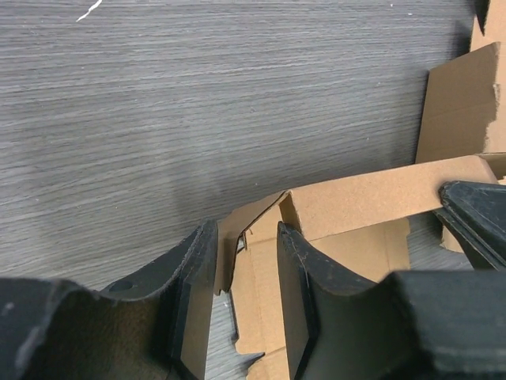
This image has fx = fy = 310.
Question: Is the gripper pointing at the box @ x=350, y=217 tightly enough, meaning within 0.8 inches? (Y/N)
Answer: N.

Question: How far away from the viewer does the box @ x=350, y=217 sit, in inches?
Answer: 5.7 inches.

